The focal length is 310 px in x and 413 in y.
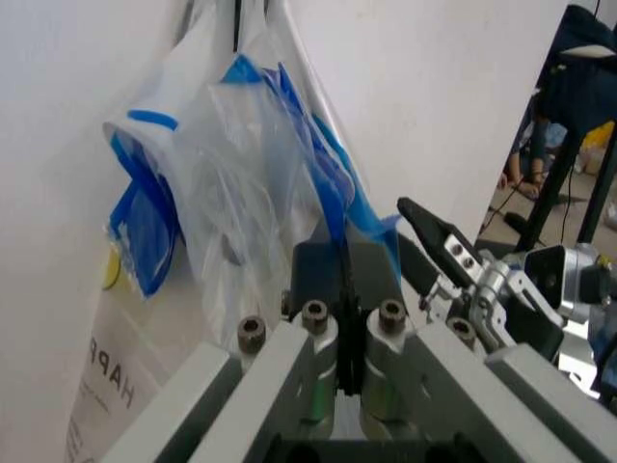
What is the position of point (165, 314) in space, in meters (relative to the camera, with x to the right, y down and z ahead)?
(-0.115, 0.050, 0.256)

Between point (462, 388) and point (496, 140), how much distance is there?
549mm

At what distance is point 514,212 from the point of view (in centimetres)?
177.4

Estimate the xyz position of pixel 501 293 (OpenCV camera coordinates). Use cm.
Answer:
(13.2, 3.0, 21.0)

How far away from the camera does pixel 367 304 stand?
0.306 ft

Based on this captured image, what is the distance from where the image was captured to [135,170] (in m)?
0.166

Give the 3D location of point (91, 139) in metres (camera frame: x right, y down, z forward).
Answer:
(-0.157, -0.052, 0.227)

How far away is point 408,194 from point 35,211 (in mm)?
406

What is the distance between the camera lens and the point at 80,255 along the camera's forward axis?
0.251 metres

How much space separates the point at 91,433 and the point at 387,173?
37.3 centimetres

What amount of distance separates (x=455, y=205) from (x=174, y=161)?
0.487m

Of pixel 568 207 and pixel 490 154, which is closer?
pixel 490 154

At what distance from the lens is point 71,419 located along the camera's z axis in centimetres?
29.2

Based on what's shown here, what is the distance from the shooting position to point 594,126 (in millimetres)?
842

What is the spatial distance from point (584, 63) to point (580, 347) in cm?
86.9

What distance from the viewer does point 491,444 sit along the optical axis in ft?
0.190

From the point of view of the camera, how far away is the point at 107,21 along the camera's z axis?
0.682 ft

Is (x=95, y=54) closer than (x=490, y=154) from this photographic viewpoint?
Yes

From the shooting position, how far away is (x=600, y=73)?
79.0 centimetres

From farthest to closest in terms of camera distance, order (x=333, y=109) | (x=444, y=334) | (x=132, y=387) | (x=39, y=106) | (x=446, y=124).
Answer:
(x=446, y=124), (x=333, y=109), (x=132, y=387), (x=39, y=106), (x=444, y=334)

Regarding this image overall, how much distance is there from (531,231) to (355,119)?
131.0cm

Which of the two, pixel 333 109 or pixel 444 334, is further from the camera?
pixel 333 109

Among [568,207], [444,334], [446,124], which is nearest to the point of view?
[444,334]
